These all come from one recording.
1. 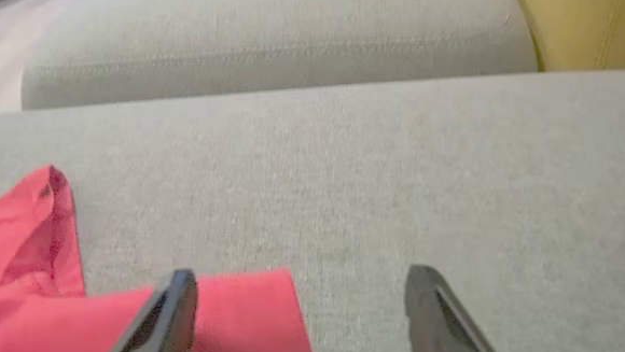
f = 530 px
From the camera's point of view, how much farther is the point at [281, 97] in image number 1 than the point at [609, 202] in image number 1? About 10.7 centimetres.
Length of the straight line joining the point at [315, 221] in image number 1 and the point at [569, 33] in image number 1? About 33.8 centimetres.
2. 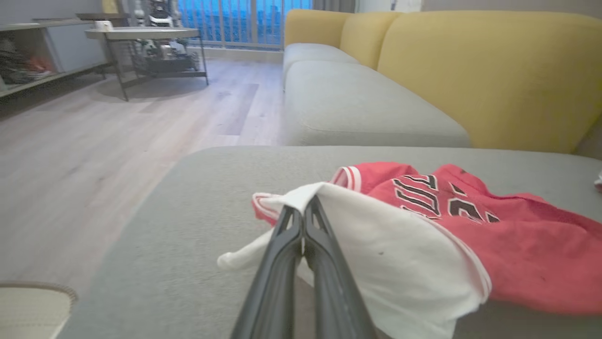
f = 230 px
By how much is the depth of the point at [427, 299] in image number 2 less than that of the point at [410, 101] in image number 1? 19.8 centimetres.
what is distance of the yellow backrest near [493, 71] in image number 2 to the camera About 64.4 centimetres.
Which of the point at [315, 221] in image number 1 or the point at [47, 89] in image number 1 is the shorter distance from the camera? The point at [315, 221] in image number 1.
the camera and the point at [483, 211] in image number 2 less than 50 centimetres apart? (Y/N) Y.
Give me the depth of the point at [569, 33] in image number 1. About 46.1 centimetres.
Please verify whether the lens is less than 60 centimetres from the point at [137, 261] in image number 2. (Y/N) Y.
